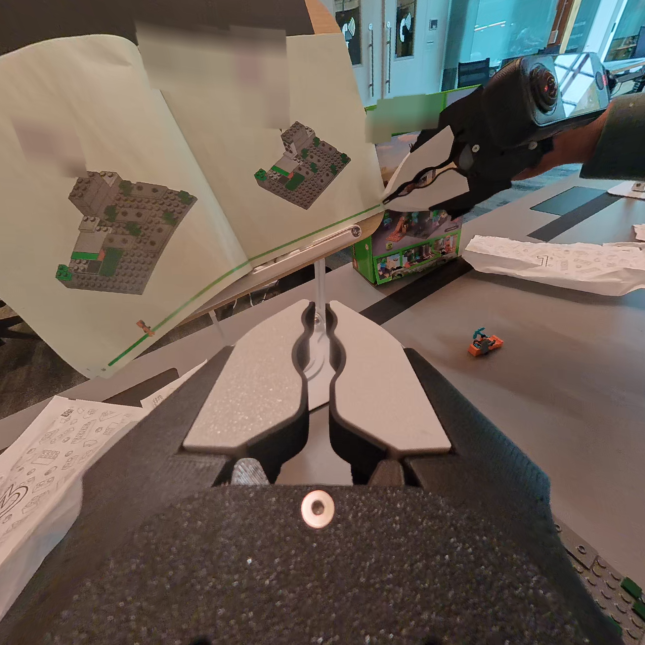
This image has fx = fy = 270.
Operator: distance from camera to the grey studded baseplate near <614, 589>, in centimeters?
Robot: 19.0 centimeters or so.
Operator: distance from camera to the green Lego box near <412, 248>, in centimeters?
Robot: 49.0 centimeters or so.
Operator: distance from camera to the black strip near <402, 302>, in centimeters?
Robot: 46.5 centimeters or so.
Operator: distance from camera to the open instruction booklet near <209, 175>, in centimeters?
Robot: 22.8 centimeters or so.
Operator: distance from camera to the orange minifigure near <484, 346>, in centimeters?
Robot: 34.5 centimeters or so.
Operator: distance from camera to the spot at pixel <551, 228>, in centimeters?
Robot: 66.1 centimeters or so.
